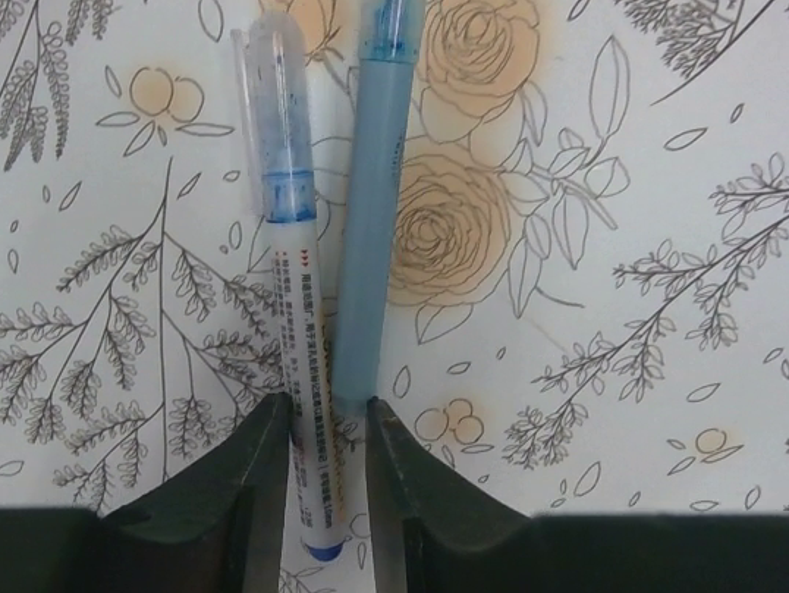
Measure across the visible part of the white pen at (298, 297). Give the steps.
True size ≈ 14.0 cm
Edges: (265, 15), (329, 559)
Size in the image = √((329 - 265)² + (559 - 15)²) = 548 px
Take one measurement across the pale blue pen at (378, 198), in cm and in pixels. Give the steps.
True size ≈ 1.1 cm
Edges: (348, 195), (397, 200)
Size in the image = √((397 - 348)² + (200 - 195)²) = 49 px
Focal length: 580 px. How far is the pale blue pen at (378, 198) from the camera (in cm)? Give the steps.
Distance = focal length · true size / size in the image = 580 · 1.1 / 49 = 13.0 cm
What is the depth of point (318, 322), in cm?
13.8
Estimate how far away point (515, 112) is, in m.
0.128
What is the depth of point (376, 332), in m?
0.139
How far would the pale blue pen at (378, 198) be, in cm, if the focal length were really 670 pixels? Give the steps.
Distance = focal length · true size / size in the image = 670 · 1.1 / 49 = 15.0 cm
